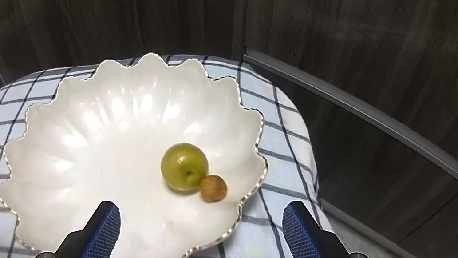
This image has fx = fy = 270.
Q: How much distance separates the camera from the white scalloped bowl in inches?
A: 13.2 inches
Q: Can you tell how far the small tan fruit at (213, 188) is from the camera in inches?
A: 10.3 inches
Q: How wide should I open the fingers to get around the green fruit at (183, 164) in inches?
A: 1.8 inches
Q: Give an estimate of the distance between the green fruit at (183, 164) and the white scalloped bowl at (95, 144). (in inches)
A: 5.5 inches
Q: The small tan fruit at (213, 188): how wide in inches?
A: 1.1 inches
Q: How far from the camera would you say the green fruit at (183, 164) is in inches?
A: 10.5 inches
